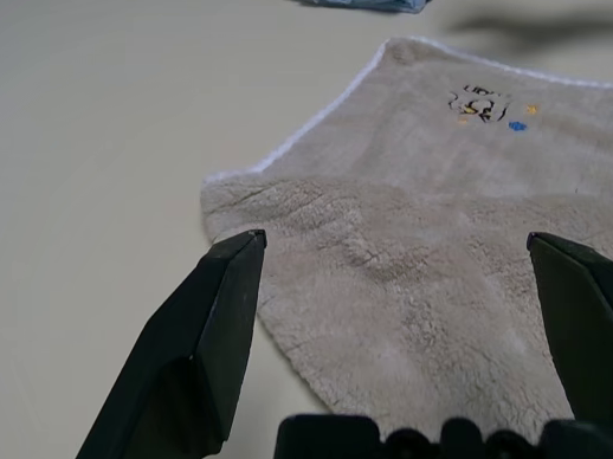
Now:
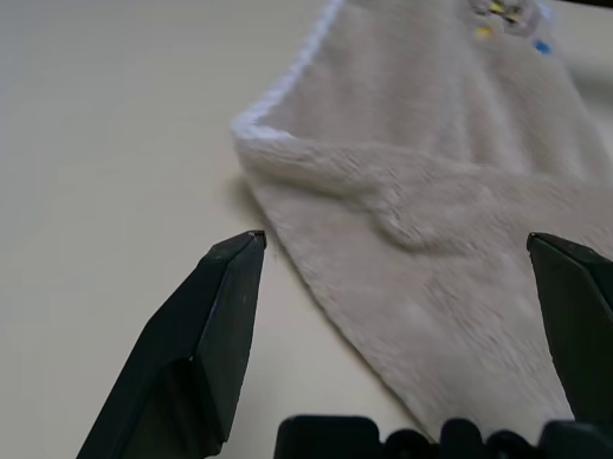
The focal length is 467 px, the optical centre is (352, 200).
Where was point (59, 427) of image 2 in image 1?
[29, 366]
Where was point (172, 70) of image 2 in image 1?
[84, 40]
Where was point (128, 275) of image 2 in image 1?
[72, 229]
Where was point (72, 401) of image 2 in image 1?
[37, 343]
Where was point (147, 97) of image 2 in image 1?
[62, 69]
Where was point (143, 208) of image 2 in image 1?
[77, 170]
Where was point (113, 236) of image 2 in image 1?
[50, 199]
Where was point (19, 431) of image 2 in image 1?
out of view
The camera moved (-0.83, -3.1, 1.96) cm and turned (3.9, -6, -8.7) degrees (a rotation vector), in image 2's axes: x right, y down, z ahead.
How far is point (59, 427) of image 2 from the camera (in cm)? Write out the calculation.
Match in image 1: (29, 366)
Lens distortion: small
With the camera's turn undone = (29, 366) rotated by (-3.9, 6, 8.7) degrees = (68, 345)
Disparity in y = 345 - 427 = -82 px
Pixels from centre = 345 - 200 = 145 px
Depth = (focal length · move down - pixels from centre · move ahead) / disparity = (467 · (-3.1) - 145 · 1.96) / (-82) = (-1447.7 - 284.2) / (-82) = -1731.9 / (-82) = 21.1 cm
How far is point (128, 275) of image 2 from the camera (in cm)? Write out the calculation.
Match in image 1: (72, 229)
Lens distortion: small
With the camera's turn undone = (72, 229) rotated by (-3.9, 6, 8.7) degrees = (130, 221)
Disparity in y = 221 - 275 = -54 px
Pixels from centre = 221 - 200 = 21 px
Depth = (focal length · move down - pixels from centre · move ahead) / disparity = (467 · (-3.1) - 21 · 1.96) / (-54) = (-1447.7 - 41.16) / (-54) = -1488.86 / (-54) = 27.6 cm
